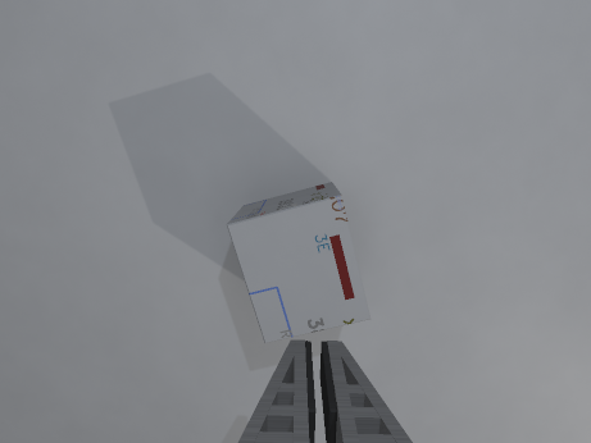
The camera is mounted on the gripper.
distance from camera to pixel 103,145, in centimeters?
The camera is 25.3 cm from pixel 103,145.

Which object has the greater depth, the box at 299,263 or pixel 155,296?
Pixel 155,296 is further away.

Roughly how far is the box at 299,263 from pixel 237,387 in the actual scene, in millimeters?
My estimate is 155 mm.

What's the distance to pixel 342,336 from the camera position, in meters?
Looks like 0.283 m.

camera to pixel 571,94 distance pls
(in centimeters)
That's 24.2 cm.

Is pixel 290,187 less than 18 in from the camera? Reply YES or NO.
YES

